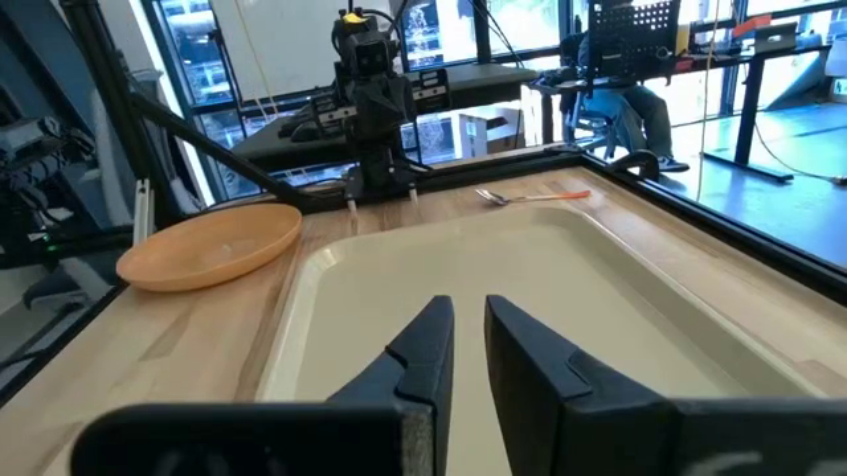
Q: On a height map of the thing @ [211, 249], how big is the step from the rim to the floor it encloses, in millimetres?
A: 34
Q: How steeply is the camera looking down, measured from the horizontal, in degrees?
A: 25
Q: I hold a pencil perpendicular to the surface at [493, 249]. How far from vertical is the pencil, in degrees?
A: 1
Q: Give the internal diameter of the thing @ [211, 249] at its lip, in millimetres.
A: 217
